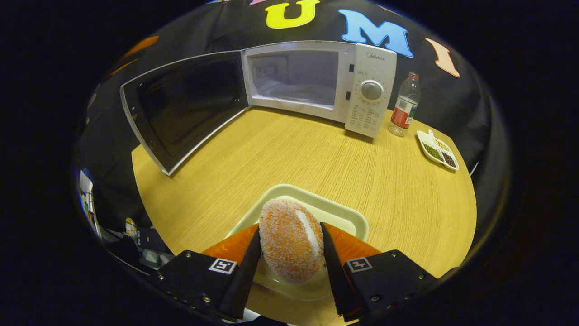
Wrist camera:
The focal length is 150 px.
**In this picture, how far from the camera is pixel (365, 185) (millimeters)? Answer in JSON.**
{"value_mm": 214}

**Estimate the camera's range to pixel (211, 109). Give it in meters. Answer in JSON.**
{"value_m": 0.293}

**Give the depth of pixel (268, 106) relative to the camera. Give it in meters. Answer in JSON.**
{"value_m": 0.392}

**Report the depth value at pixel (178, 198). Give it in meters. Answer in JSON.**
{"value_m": 0.198}

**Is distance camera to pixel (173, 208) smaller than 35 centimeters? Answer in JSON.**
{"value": true}

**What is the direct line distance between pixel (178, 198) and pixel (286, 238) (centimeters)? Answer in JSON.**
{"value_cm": 22.4}

